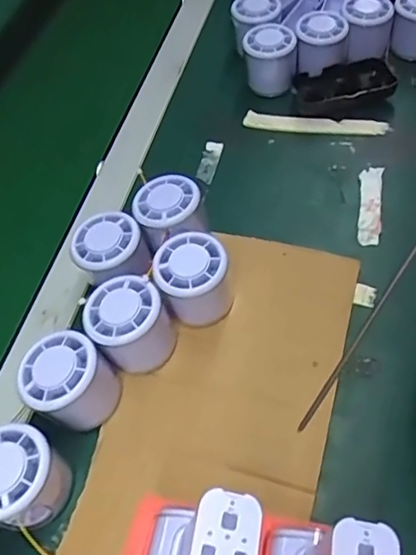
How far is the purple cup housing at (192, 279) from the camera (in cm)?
43.9
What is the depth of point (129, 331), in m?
0.393
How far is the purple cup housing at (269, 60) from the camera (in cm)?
60.7
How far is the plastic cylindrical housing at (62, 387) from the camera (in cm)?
40.3
